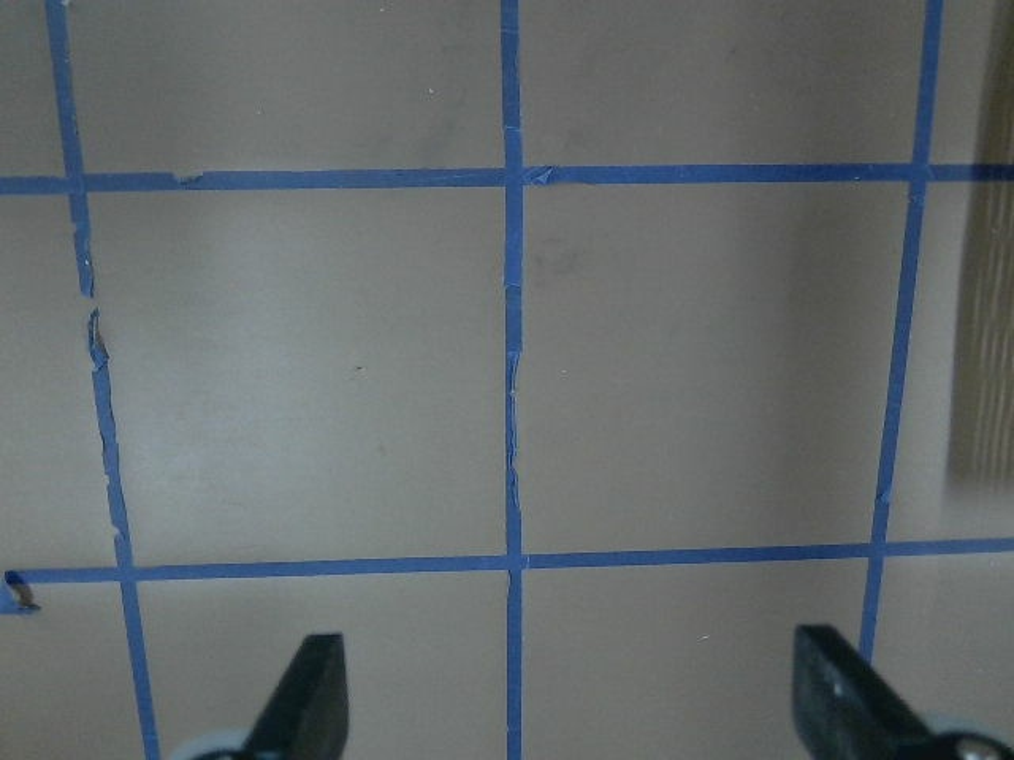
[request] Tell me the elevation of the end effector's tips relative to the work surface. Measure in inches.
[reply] 11.6
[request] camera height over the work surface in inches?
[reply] 17.1
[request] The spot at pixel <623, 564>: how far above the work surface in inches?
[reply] 0.0
